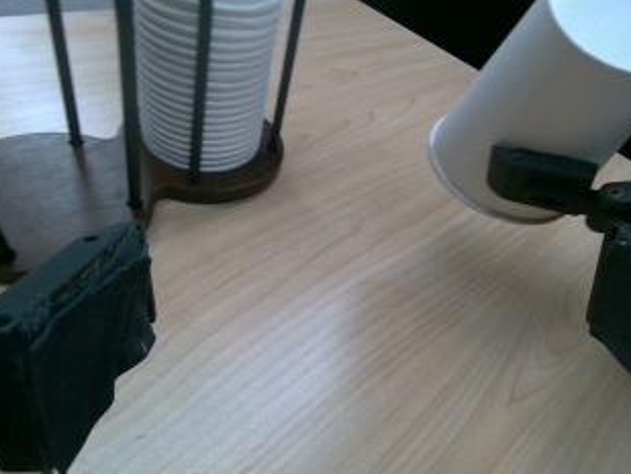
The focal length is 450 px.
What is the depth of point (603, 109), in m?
0.16
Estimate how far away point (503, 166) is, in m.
0.18
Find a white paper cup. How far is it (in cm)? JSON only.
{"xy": [603, 45], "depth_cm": 14.7}
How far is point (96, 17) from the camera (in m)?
0.41
